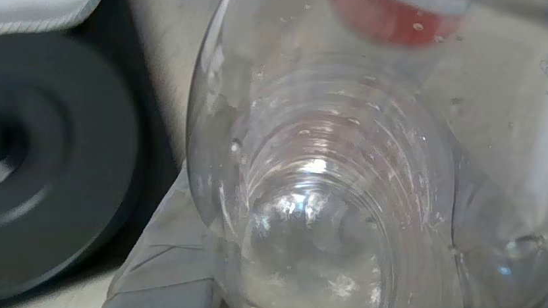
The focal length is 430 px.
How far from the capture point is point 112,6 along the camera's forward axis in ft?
0.772

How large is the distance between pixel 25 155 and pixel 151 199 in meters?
0.058

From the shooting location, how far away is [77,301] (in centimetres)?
19.3

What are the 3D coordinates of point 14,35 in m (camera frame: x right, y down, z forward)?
(-0.129, -0.059, 0.214)

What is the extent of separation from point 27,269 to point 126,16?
13.6 centimetres

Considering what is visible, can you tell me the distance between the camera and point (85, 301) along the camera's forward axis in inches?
7.60

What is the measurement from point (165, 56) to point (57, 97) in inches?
2.30

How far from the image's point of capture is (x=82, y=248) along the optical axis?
18.4 centimetres

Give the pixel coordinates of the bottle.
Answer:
(398, 193)

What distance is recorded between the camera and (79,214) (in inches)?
7.30

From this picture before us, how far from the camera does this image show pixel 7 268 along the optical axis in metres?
0.181

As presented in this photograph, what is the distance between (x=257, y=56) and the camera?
215mm

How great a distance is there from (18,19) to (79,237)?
0.409 feet

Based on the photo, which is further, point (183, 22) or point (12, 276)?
point (183, 22)

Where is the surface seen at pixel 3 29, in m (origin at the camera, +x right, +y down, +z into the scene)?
(-0.138, -0.064, 0.220)

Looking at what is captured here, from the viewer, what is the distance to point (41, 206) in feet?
0.611
